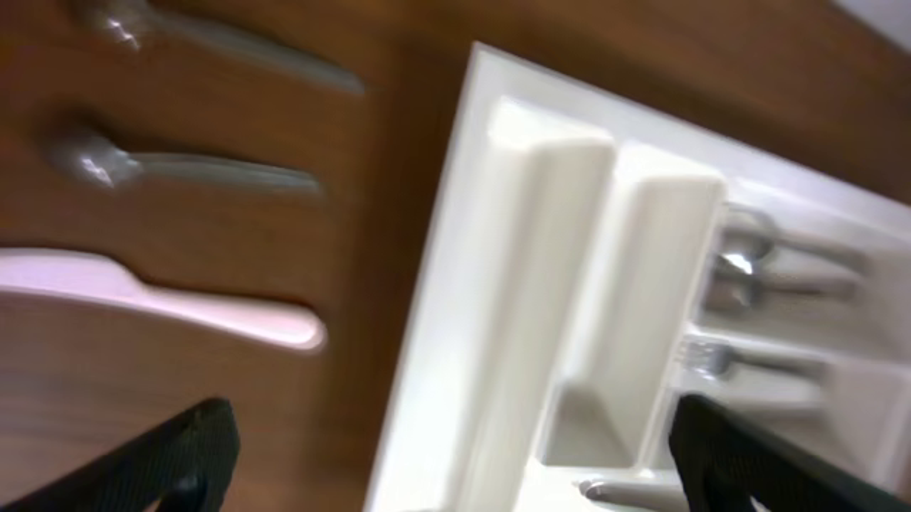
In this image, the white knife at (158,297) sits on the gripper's left.
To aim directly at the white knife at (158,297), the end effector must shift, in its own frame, down.
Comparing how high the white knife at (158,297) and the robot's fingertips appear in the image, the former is higher.
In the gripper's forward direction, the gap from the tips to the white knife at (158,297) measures 13.6 cm.
